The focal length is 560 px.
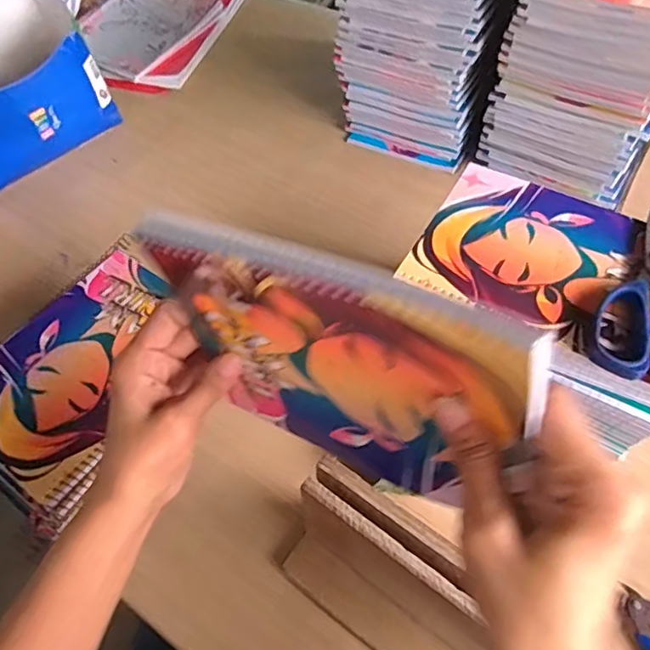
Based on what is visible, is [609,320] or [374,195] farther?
[374,195]

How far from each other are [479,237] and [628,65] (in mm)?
244

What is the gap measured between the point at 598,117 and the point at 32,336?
1.910 feet

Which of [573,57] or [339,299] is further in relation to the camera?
[573,57]

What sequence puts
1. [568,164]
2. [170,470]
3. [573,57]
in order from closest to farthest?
[170,470]
[573,57]
[568,164]

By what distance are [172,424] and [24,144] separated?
0.574 m

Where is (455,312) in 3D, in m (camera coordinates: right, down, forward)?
(0.043, -0.004, 0.186)

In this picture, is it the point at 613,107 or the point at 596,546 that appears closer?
the point at 596,546

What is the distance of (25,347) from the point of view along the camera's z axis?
466 millimetres

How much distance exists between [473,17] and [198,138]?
39.1 centimetres

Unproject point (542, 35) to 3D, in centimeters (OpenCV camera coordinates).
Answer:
(20.6, -27.6, 54.1)

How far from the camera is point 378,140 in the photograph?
2.413 feet

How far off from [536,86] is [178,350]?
1.569 ft

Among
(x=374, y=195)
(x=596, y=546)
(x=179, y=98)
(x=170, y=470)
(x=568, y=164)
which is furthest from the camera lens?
(x=179, y=98)

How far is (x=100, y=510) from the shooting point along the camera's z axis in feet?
0.988

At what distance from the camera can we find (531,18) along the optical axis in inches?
20.86

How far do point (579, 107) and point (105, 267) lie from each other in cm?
49.9

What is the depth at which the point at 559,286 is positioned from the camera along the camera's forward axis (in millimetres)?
411

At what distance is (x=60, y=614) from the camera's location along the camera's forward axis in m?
0.306

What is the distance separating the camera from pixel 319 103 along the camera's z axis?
0.804 m

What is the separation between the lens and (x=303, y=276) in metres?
0.218

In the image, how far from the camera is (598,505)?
0.192 meters

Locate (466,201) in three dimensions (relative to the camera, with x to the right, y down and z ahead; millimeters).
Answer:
(115, -101, 463)
